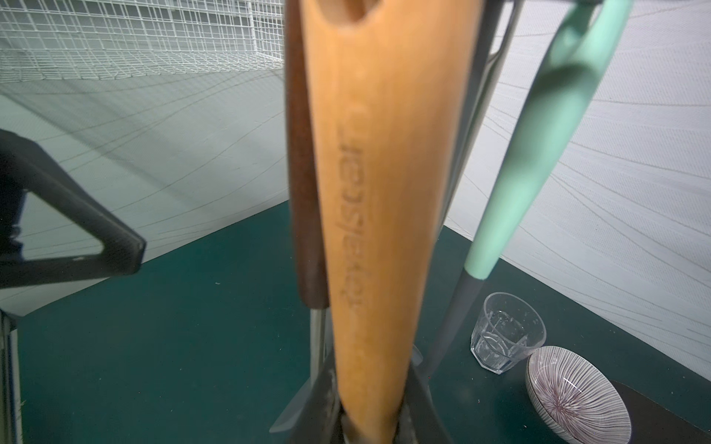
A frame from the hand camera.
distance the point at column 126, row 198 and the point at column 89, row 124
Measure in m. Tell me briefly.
They're about 0.119 m apart.
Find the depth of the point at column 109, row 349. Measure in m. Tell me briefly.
Estimated at 0.357 m.
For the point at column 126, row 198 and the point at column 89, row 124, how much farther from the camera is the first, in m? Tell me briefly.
By about 0.066 m.
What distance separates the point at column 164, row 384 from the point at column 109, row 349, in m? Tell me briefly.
It's about 0.106 m.
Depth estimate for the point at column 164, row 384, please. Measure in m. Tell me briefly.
The depth is 0.332 m.
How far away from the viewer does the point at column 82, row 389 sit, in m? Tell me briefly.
Estimated at 0.319 m.
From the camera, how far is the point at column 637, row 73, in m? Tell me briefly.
The depth is 0.360 m.
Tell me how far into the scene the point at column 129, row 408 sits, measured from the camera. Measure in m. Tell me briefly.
Somewhere near 0.309 m.
